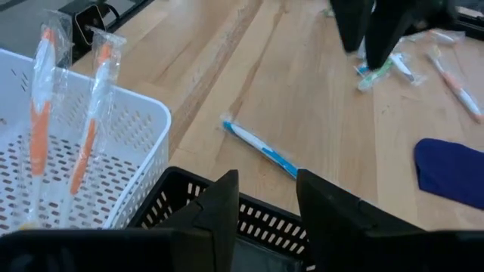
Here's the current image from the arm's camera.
**Hooking the white perforated plastic basket at pixel column 133, row 162 and towing it leftward across the picture would take it which way, away from the centre or toward the centre?**
away from the centre

**If the robot was trying to centre the white perforated plastic basket at pixel column 133, row 162, did its aim overshoot to the right?**
yes

